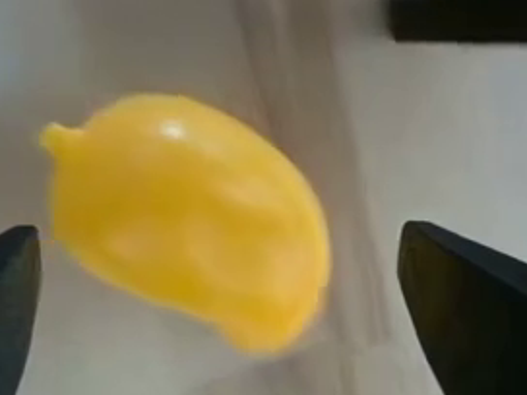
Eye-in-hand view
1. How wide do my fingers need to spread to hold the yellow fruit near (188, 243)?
Best guess: 0.039 m.
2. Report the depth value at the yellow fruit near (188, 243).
Somewhere near 0.118 m.
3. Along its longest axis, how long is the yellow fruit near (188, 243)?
That's around 0.065 m.
